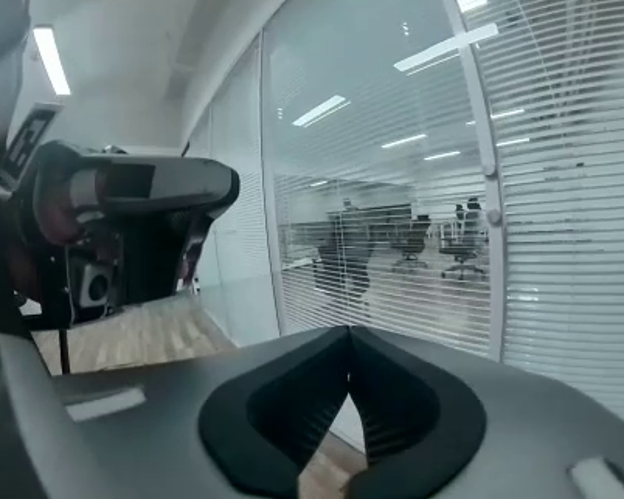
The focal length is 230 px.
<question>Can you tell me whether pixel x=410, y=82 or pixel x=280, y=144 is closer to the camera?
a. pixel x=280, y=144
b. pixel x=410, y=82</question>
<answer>b. pixel x=410, y=82</answer>
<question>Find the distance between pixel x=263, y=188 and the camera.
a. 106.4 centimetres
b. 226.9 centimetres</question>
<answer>a. 106.4 centimetres</answer>
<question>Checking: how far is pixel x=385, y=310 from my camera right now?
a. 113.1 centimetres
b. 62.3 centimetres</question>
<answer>b. 62.3 centimetres</answer>
